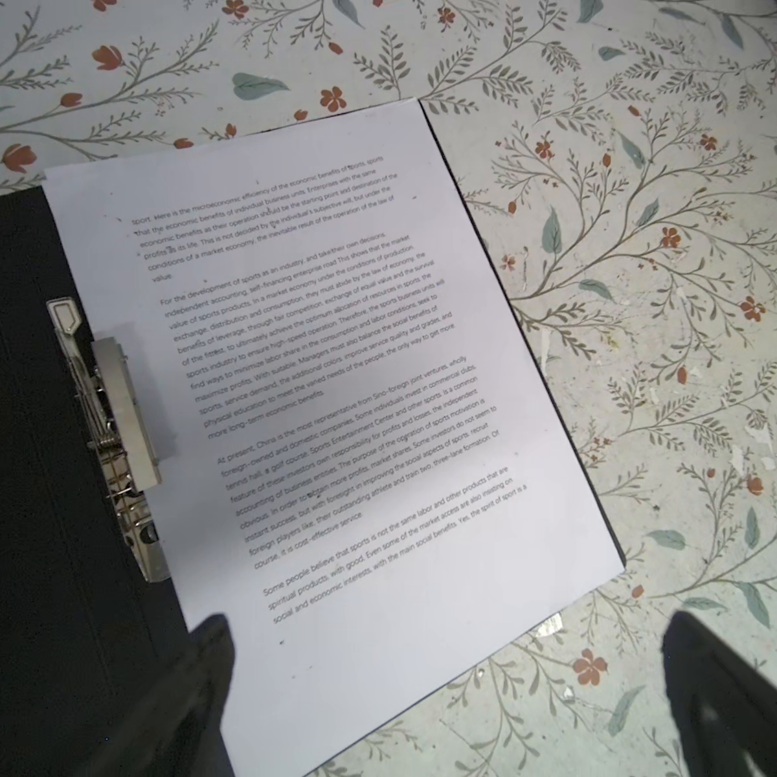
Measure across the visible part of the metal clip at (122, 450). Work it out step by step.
Physical size ~ 13.5 cm
Endpoints: (76, 303), (162, 579)
Size in pixels = sqrt((162 - 76)**2 + (579 - 303)**2) = 289 px
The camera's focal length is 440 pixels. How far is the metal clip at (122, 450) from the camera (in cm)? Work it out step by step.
Depth = focal length * physical size / size in pixels = 440 * 13.5 / 289 = 20.6 cm
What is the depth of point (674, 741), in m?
0.241
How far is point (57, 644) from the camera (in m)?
0.193
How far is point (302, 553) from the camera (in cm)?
21.8
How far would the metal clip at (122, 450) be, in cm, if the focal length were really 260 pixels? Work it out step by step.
Depth = focal length * physical size / size in pixels = 260 * 13.5 / 289 = 12.1 cm
